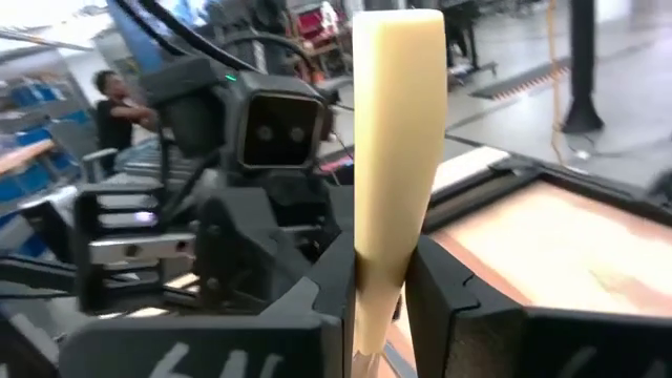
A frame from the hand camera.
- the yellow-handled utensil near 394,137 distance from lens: 7 cm
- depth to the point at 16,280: 34 cm
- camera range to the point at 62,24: 414 cm
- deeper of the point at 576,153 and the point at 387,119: the point at 576,153
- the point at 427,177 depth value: 7 cm
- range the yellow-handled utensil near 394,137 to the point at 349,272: 3 cm
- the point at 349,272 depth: 8 cm
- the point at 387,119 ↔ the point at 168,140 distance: 20 cm
